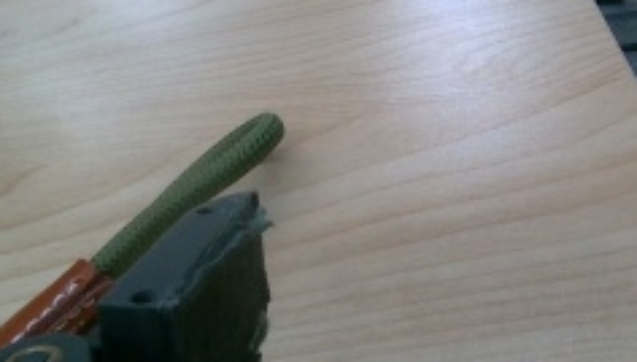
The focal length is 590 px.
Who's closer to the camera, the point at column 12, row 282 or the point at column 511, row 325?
the point at column 511, row 325

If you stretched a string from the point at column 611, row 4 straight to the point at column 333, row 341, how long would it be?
1374 mm

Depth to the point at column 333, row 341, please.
139 mm

